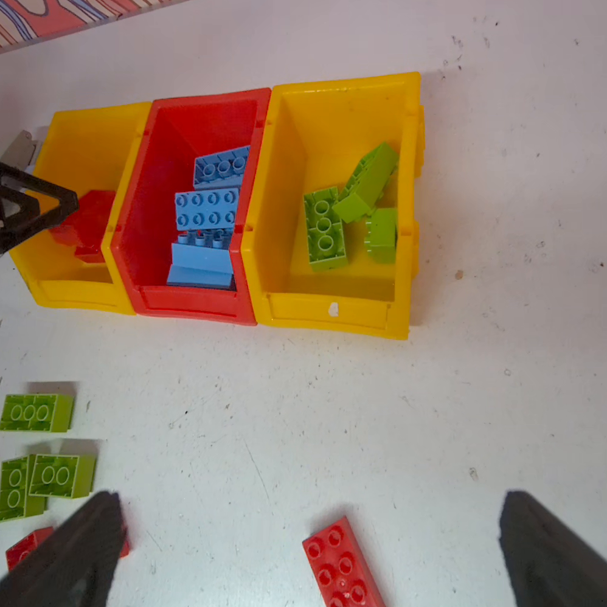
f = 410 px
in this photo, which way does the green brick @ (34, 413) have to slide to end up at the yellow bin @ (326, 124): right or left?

right

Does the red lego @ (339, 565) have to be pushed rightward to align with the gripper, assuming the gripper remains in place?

no

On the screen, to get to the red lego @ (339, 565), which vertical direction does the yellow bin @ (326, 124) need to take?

down

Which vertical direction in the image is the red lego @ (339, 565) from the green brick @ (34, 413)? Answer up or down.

down

